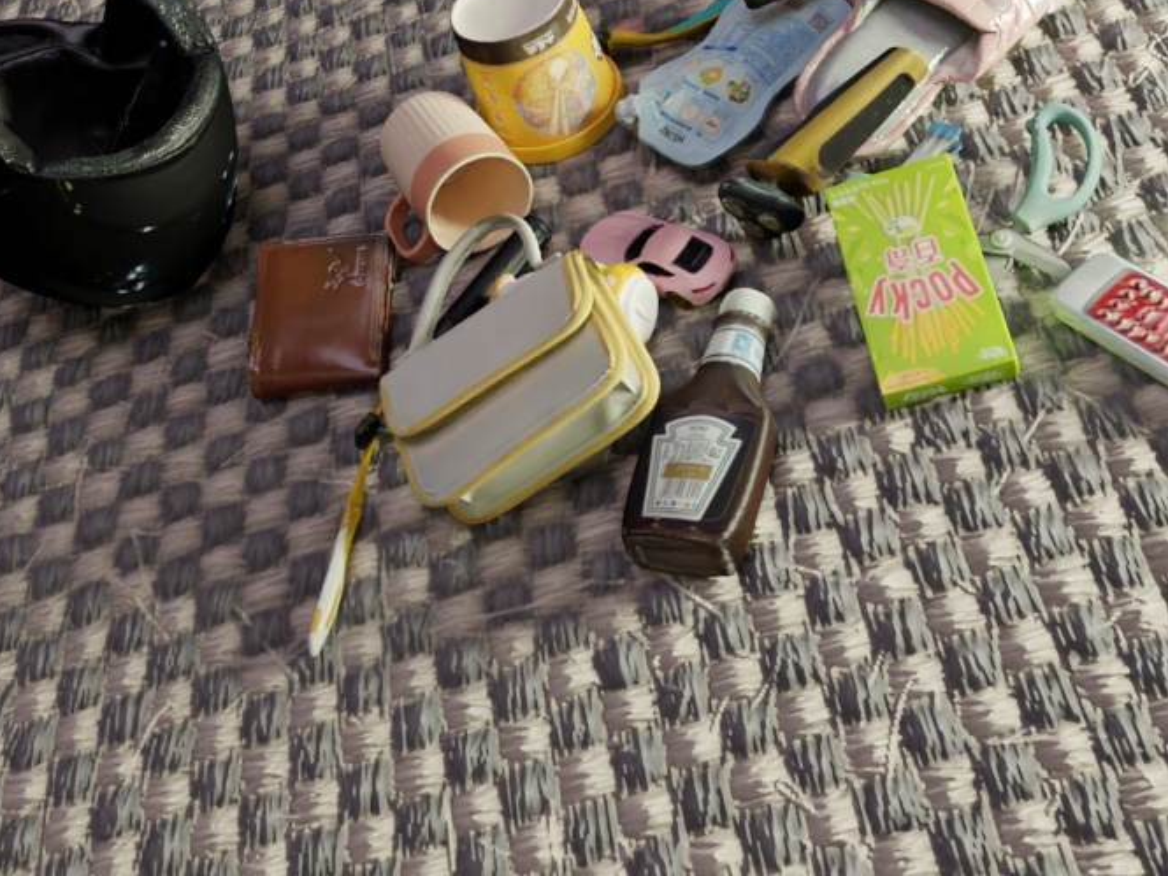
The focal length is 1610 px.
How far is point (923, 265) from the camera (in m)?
1.003
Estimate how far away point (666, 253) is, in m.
1.091
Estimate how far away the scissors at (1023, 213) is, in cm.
106.6
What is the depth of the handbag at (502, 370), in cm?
102.2
